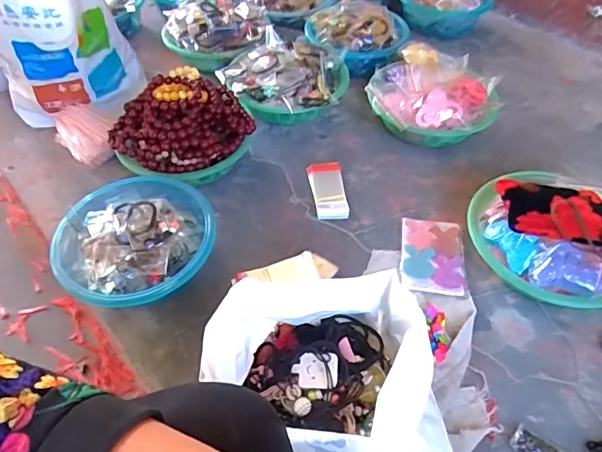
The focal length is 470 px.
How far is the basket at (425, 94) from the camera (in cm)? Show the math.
Edges: (366, 97), (498, 97)
Physical span ≈ 25.4 cm
Span in the image = 498 - 366 = 132 px
Depth = focal length * physical span / span in the image = 470 * 25.4 / 132 = 90.4 cm
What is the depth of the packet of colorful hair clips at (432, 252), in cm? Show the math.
Edges: (434, 221), (434, 293)
Physical span ≈ 11.3 cm
Span in the image = 293 - 221 = 72 px
Depth = focal length * physical span / span in the image = 470 * 11.3 / 72 = 73.8 cm
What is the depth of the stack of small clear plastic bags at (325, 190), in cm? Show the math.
Edges: (322, 163), (334, 220)
Physical span ≈ 10.2 cm
Span in the image = sqrt((334 - 322)^2 + (220 - 163)^2) = 58 px
Depth = focal length * physical span / span in the image = 470 * 10.2 / 58 = 82.7 cm
